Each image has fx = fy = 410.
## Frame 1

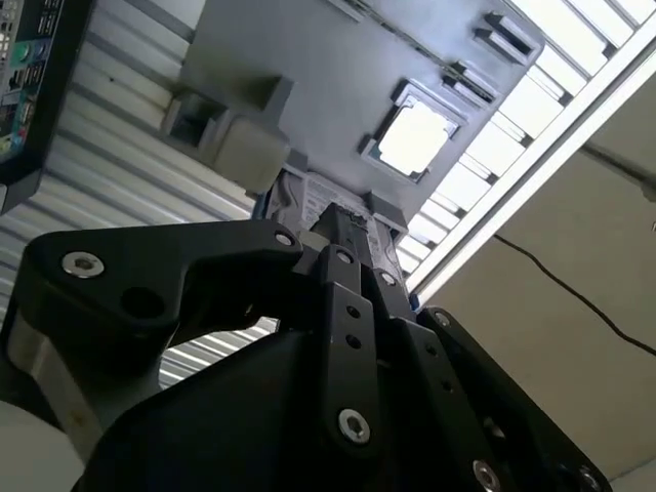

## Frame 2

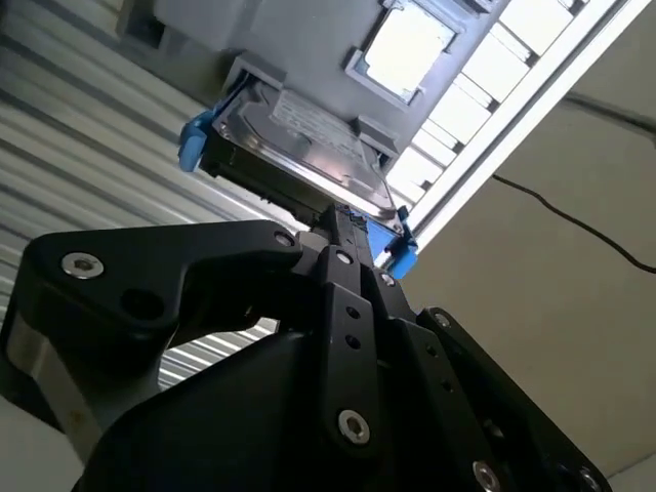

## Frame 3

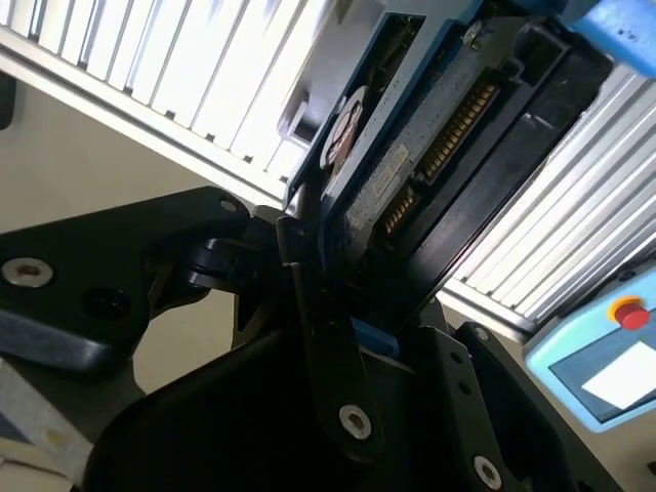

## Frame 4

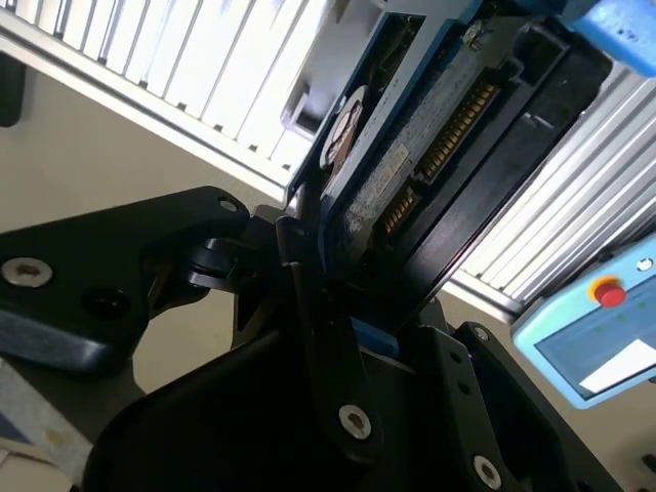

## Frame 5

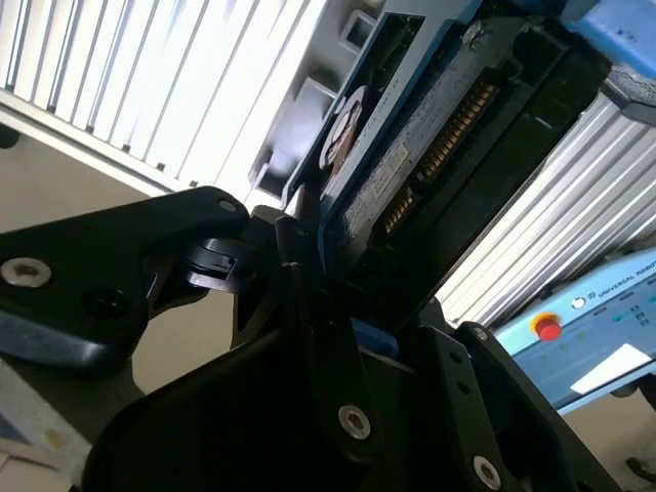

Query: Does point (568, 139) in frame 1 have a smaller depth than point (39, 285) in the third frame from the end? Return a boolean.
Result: False
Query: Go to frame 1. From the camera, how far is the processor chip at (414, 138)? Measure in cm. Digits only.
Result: 30.2
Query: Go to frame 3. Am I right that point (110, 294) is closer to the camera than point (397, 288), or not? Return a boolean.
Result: True
